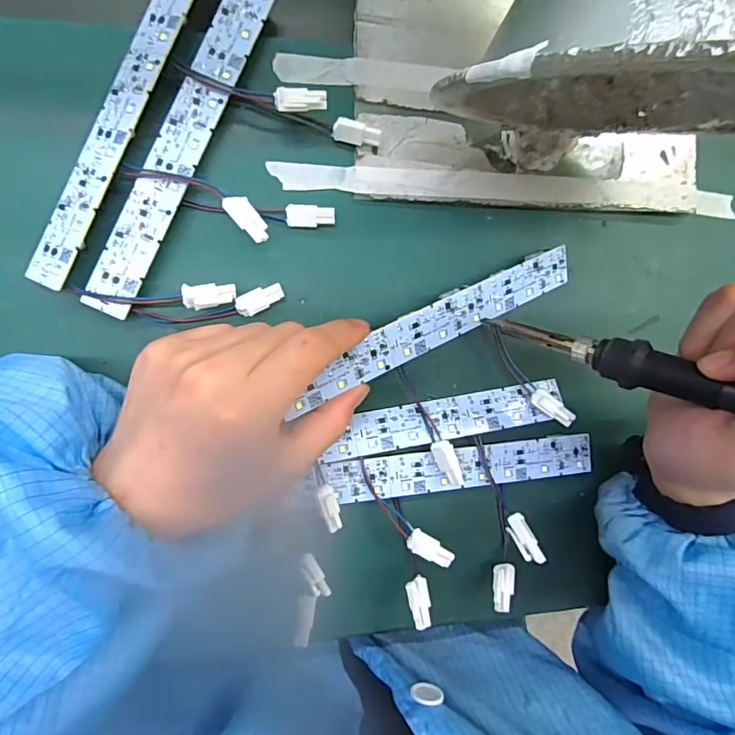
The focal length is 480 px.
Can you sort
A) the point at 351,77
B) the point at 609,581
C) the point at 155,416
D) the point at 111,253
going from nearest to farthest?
the point at 155,416, the point at 111,253, the point at 351,77, the point at 609,581

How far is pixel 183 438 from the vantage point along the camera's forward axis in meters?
0.19

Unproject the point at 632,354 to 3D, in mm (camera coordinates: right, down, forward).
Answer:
(116, -6, 210)

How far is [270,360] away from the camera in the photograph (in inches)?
7.71

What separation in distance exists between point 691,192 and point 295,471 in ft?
0.98

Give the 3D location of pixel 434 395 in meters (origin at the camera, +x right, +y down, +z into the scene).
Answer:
(0.040, 0.017, 0.290)

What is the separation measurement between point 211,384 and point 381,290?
128mm

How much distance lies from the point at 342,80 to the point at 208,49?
0.236 ft

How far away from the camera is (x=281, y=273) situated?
0.888 ft

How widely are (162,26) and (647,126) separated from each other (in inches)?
10.17

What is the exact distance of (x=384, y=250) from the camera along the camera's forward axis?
0.911 feet

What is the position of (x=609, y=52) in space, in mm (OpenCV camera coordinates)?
(64, -83, 125)

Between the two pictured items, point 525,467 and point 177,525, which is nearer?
point 177,525

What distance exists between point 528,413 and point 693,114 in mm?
176

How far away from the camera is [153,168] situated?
0.807 feet

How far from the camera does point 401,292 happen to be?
0.28m

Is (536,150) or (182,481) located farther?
(536,150)

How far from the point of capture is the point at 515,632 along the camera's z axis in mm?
355

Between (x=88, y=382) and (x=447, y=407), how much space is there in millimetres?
189

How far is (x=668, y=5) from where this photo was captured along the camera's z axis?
0.13 meters

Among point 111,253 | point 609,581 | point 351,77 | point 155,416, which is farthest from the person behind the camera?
point 609,581

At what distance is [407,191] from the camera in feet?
0.90
